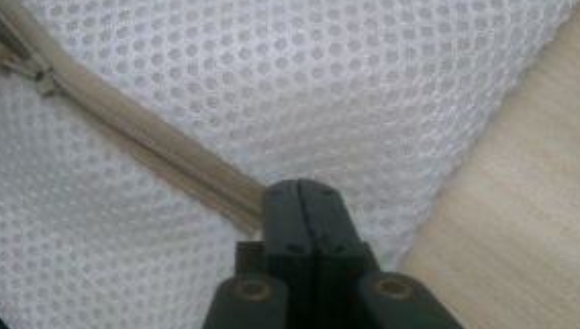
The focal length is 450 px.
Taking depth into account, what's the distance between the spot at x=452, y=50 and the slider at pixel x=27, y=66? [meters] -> About 0.115 m, straight-line.
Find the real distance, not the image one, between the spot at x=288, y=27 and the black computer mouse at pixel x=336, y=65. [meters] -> I can't find the black computer mouse in this picture.
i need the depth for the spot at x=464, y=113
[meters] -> About 0.113 m from the camera.
